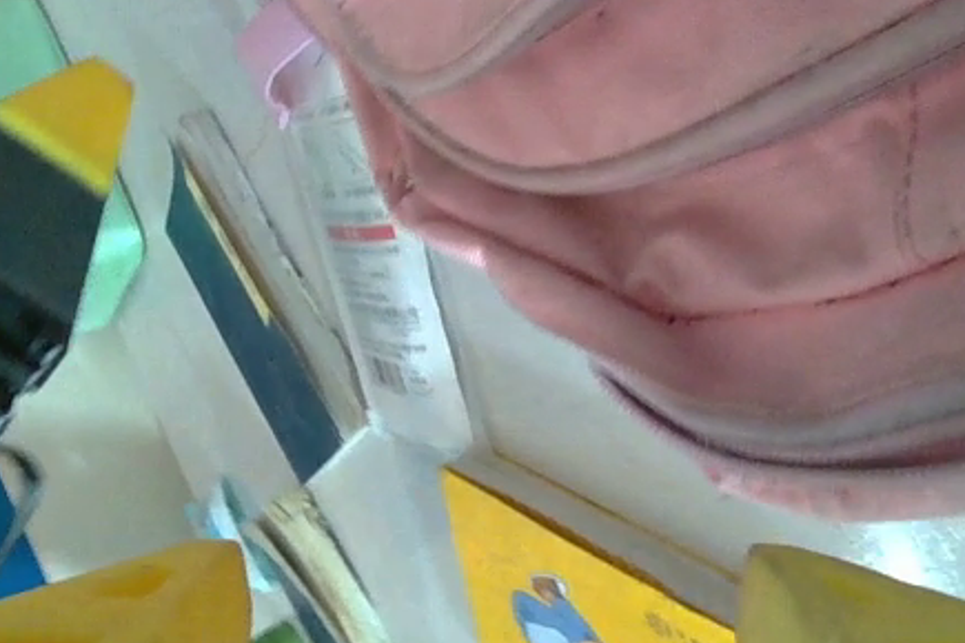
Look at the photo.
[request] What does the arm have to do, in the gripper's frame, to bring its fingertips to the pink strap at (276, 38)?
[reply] 80mm to the left, 6mm up, 258mm forward
